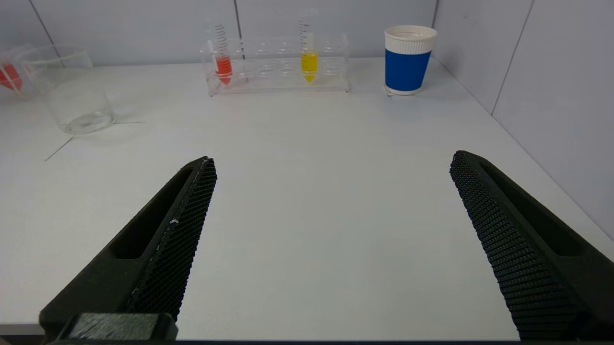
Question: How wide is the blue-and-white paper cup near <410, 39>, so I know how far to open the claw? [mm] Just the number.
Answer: 64

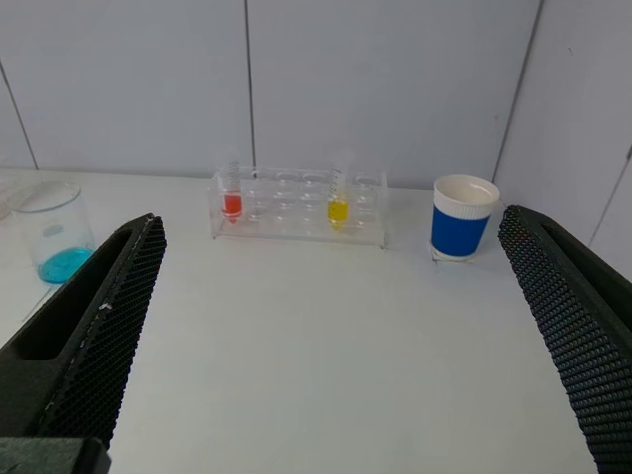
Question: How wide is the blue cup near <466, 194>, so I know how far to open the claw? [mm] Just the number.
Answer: 63

